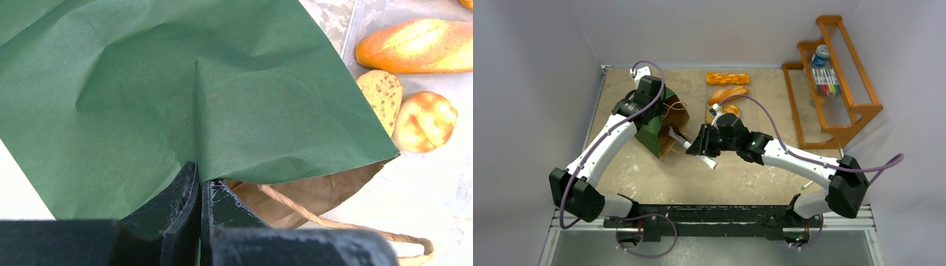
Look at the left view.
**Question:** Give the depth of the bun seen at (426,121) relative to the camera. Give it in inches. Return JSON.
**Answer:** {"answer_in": 14.1}

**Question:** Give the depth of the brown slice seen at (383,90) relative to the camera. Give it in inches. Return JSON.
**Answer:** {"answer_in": 14.6}

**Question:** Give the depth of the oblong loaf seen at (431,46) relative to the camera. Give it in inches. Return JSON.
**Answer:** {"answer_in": 13.8}

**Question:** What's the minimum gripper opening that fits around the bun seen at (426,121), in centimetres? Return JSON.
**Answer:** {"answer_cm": 6.4}

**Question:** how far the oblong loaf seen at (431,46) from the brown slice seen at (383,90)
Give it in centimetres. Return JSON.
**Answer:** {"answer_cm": 7.1}

